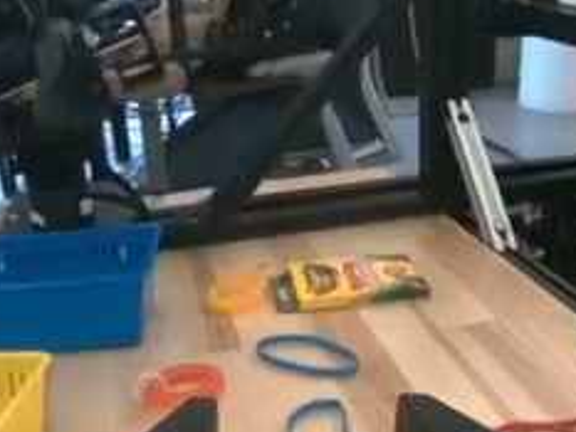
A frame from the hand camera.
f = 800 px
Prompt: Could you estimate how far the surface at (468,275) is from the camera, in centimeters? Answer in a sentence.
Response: The depth of the surface at (468,275) is 63.8 cm.

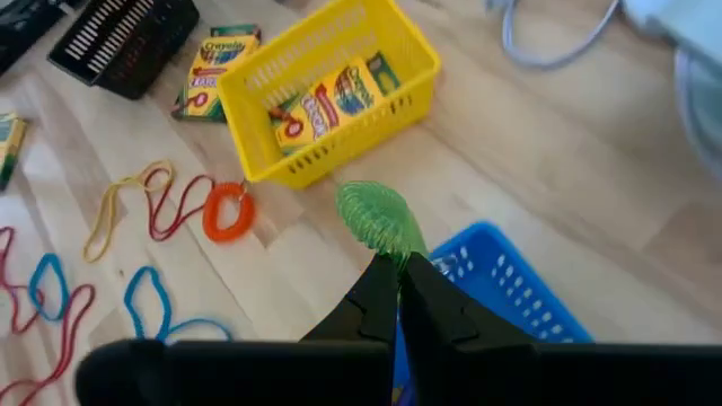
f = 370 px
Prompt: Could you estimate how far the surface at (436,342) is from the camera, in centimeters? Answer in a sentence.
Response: The depth of the surface at (436,342) is 6.7 cm.

